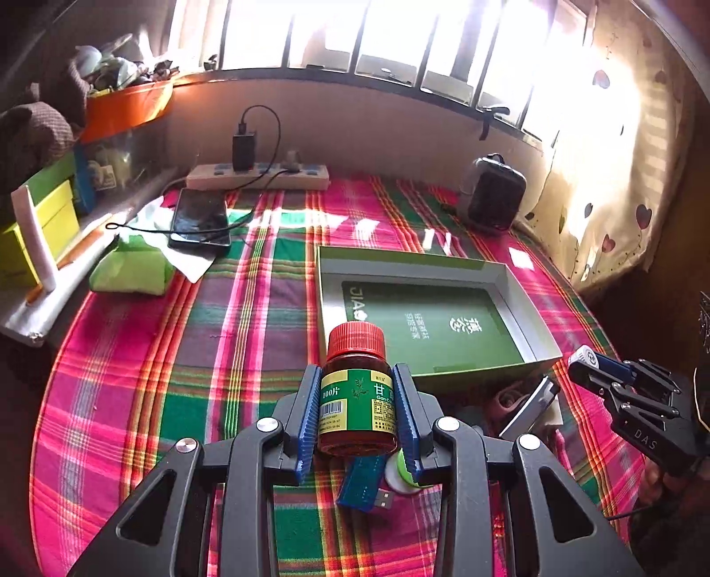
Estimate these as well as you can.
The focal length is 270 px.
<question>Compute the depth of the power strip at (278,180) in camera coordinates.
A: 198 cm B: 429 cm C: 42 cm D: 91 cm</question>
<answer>C</answer>
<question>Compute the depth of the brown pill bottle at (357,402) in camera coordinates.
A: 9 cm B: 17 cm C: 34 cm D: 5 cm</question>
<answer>A</answer>
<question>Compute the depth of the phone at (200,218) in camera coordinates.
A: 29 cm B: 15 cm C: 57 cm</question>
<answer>A</answer>
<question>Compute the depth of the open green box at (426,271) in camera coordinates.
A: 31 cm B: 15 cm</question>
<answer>A</answer>
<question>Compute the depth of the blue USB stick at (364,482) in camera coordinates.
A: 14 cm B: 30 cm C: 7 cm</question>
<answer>A</answer>
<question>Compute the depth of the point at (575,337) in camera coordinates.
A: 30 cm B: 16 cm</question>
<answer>A</answer>
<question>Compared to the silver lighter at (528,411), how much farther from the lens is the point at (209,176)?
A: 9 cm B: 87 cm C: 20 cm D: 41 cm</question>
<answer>C</answer>
